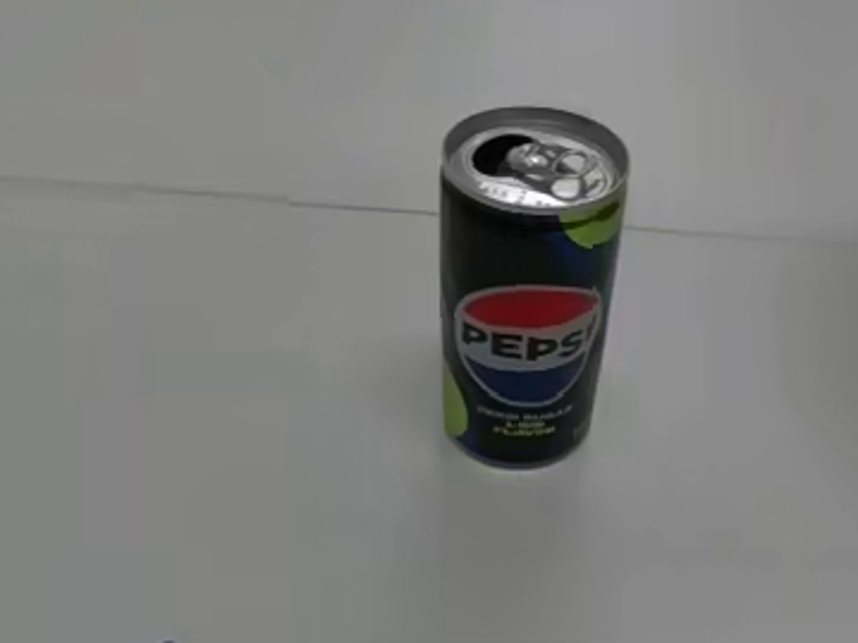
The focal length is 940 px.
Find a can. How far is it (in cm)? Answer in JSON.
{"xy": [529, 228], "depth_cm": 24.2}
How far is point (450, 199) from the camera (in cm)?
24.9
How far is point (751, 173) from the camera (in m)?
0.448
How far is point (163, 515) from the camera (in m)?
0.286
